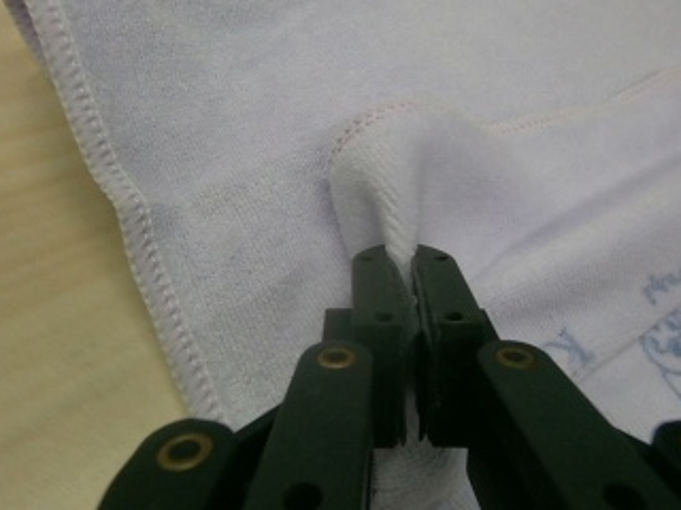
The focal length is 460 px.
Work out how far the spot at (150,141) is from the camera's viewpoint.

5.0 in.

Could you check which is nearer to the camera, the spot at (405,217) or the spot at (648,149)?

The spot at (405,217).

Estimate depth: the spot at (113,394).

4.3 in.

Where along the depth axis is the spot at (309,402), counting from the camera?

2.4 in.

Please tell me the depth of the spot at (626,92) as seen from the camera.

8.1 in.

